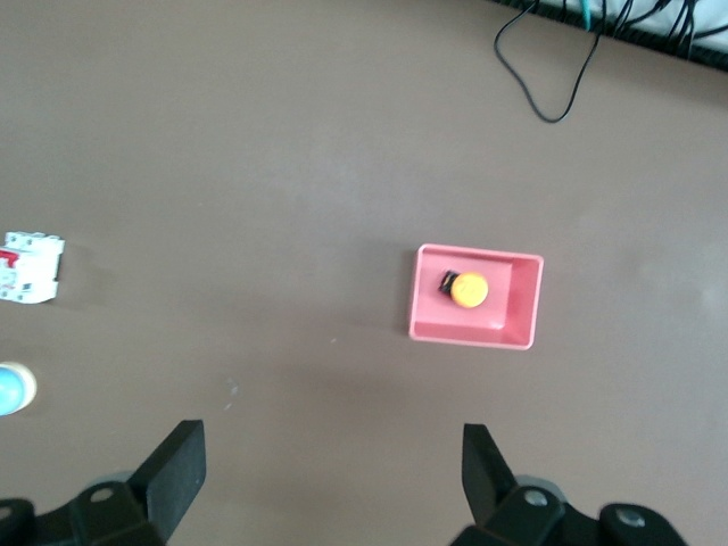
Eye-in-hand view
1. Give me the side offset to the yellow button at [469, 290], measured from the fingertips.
Approximately 12.8 cm to the right.
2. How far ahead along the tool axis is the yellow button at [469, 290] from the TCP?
32.7 cm from the fingertips.
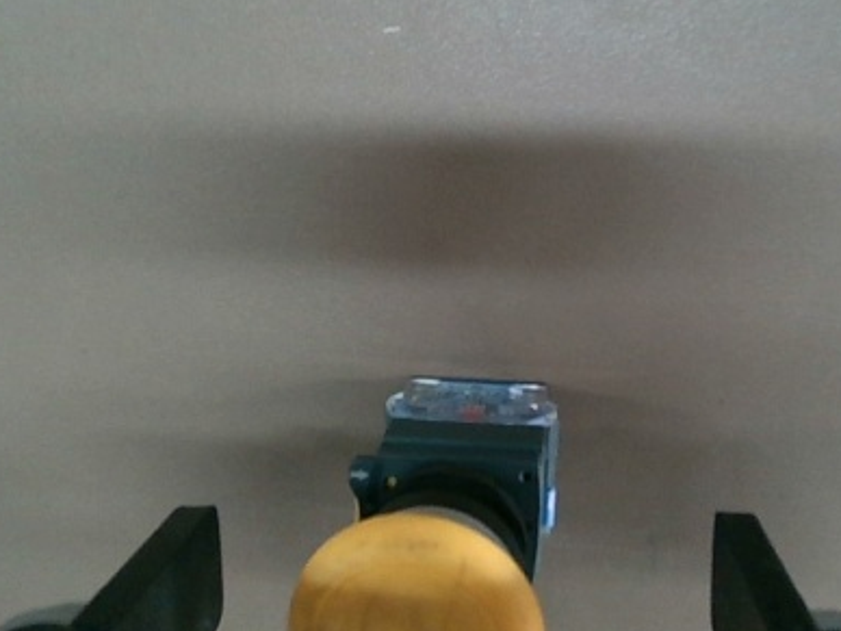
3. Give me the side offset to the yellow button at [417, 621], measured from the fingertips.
Approximately 0.6 cm to the left.
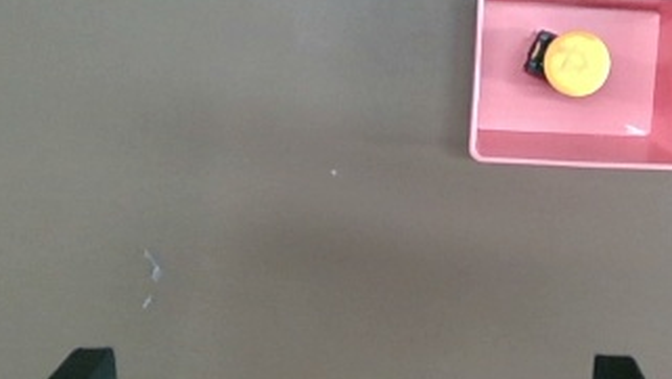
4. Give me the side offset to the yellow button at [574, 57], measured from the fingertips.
Approximately 10.8 cm to the right.
